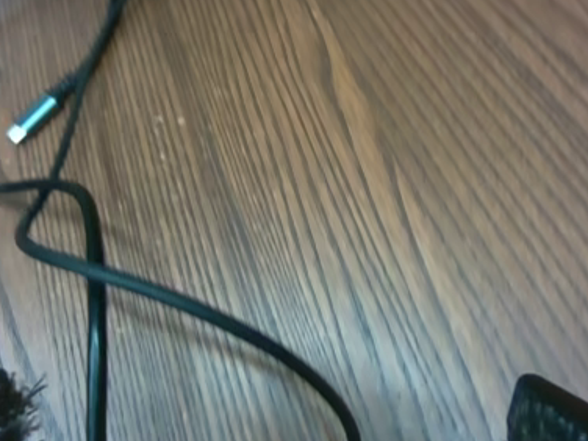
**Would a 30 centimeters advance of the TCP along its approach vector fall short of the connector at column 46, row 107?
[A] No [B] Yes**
[A]

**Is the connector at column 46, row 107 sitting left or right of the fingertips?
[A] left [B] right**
[A]

